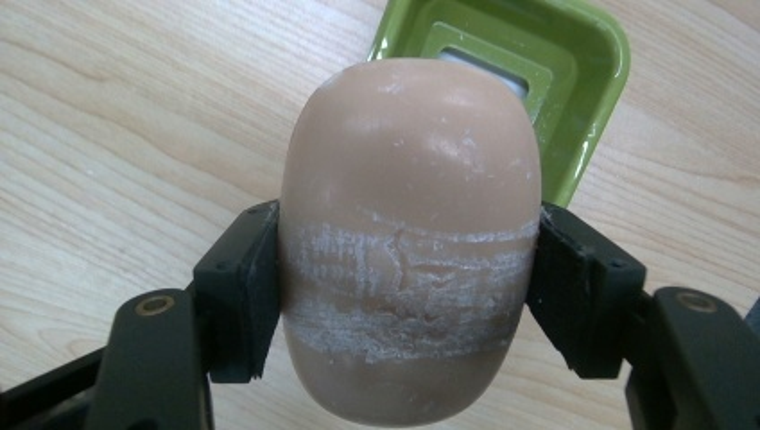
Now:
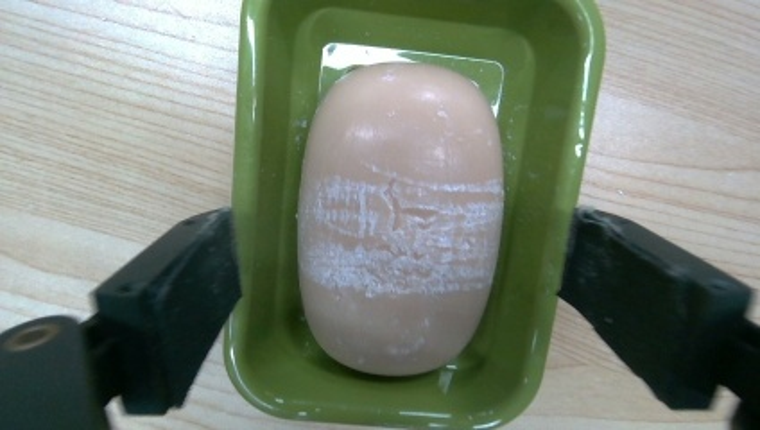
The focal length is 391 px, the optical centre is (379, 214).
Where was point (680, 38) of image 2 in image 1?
[680, 69]
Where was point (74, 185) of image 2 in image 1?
[212, 96]
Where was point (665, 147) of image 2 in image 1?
[656, 149]
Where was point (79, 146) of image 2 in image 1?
[223, 67]
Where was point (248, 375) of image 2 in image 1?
hidden
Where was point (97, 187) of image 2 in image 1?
[230, 101]
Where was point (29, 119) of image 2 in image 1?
[191, 40]
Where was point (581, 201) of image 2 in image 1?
[587, 178]
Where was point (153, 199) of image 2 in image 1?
[270, 118]
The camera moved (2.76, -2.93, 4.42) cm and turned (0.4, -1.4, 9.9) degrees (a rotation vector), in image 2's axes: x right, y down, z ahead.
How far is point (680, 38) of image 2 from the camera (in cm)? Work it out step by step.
Same point in image 1: (680, 69)
Lens distortion: small
Without the rotation = (680, 69) rotated by (-0.4, 1.4, -9.9) degrees = (665, 18)
Parallax in y = 18 - 38 = -20 px
Pixels from centre = 18 - 214 = -196 px
Depth = (focal length · move down - pixels from centre · move ahead) / parallax = (391 · (-2.93) - (-196) · 4.42) / (-20) = (-1145.63 - (-866.32)) / (-20) = -279.31 / (-20) = 14.0 cm
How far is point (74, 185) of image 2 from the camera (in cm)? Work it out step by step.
Same point in image 1: (212, 96)
Lens distortion: small
Without the rotation = (212, 96) rotated by (-0.4, 1.4, -9.9) degrees = (206, 129)
Parallax in x = 206 - 74 = 132 px
Pixels from centre = 206 - 379 = -173 px
Depth = (focal length · move right - pixels from centre · move ahead) / parallax = (391 · 2.76 - (-173) · 4.42) / 132 = (1079.16 - (-764.66)) / 132 = 1843.82 / 132 = 14.0 cm
